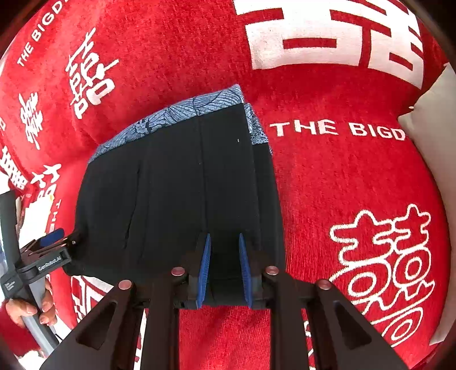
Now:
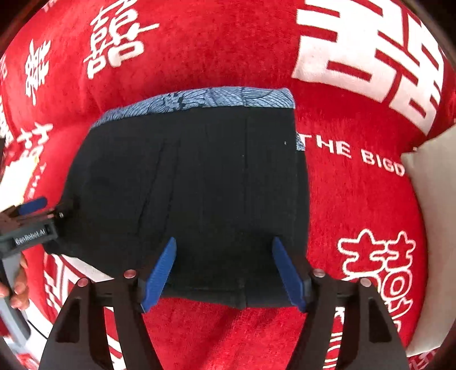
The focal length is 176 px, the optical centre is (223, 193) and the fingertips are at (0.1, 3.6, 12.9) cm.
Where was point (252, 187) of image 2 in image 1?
[209, 192]
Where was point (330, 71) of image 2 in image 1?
[289, 49]
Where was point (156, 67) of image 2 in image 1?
[130, 97]
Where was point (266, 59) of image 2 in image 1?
[221, 60]
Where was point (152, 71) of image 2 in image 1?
[128, 101]
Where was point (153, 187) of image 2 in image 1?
[136, 205]
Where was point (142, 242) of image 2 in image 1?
[131, 254]
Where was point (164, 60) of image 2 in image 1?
[133, 89]
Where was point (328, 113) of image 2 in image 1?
[305, 93]
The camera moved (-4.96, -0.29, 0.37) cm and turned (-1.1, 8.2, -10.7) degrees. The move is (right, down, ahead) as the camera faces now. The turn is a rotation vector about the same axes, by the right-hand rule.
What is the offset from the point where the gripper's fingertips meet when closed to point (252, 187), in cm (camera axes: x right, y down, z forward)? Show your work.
Match in image 1: (209, 192)
Lens distortion: small
Without the rotation = (209, 192) rotated by (1.1, -8.2, 10.7) degrees = (184, 184)
Disparity in x = 184 - 252 = -68 px
Pixels from centre = 184 - 223 = -39 px
Depth = (focal length × move right - pixels from centre × move ahead) / disparity = (176 × (-4.96) - (-39) × 0.37) / (-68) = (-872.96 - (-14.43)) / (-68) = -858.53 / (-68) = 12.6 cm
Right of the camera = (x - centre x) × depth / focal length = (252 - 223) × 12.6 / 176 = 2.1 cm
Down from the camera = (y - centre y) × depth / focal length = (187 - 193) × 12.6 / 176 = -0.4 cm
Offset = (right, down, depth) - fingertips = (2.1, -0.4, 12.6) - (0.1, 3.6, 12.9) = (2.0, -4.0, -0.3) cm
Would the fingertips close on that exact spot? no
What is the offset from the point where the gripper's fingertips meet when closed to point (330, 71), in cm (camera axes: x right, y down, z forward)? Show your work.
Match in image 1: (289, 49)
Lens distortion: too large to triangulate
Depth ≈ 15.5 cm
Right of the camera ≈ 14.0 cm
Down from the camera ≈ -16.2 cm
Offset = (right, down, depth) - fingertips = (14.0, -16.2, 15.5) - (0.1, 3.6, 12.9) = (13.9, -19.8, 2.6) cm
Would the fingertips close on that exact spot? no
